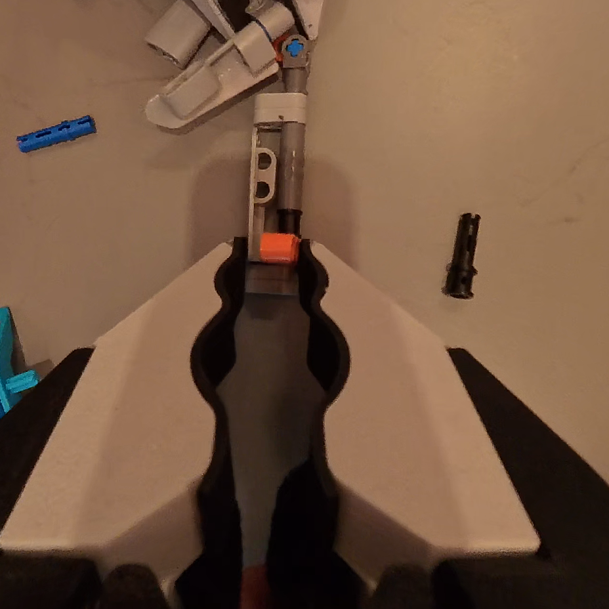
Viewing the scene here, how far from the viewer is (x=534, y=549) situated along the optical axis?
6.6 centimetres

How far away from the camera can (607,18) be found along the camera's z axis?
158mm

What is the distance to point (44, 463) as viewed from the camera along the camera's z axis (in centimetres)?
7.1

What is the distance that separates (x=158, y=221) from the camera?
0.16 meters

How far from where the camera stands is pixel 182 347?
9.3 cm

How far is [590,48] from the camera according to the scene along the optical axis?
0.16 meters

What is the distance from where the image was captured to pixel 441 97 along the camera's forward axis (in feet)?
0.52

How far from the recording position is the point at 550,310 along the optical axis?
0.501ft
